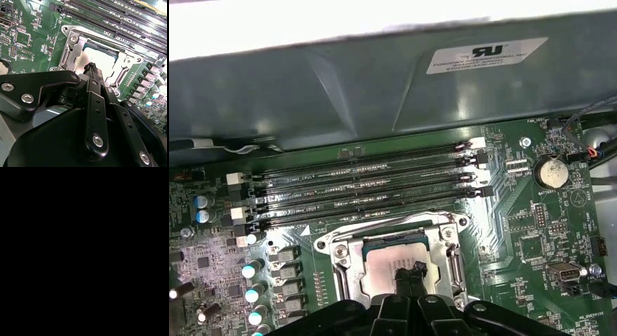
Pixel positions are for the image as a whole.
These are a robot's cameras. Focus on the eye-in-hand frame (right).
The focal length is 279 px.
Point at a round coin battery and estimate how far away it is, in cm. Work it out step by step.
Location: (553, 170)
Endpoints: (534, 174), (569, 174)
Apparent span = 569 − 534 = 35 px
Real span ≈ 2.3 cm
Depth = focal length × real span ÷ apparent span = 279 × 2.3 ÷ 35 = 18.3 cm
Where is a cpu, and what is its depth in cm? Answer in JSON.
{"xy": [396, 257], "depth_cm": 17.7}
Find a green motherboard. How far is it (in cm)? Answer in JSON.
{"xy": [533, 232], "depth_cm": 19.2}
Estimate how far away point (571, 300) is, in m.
0.192
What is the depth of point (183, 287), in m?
0.169
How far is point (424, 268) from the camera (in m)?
0.174
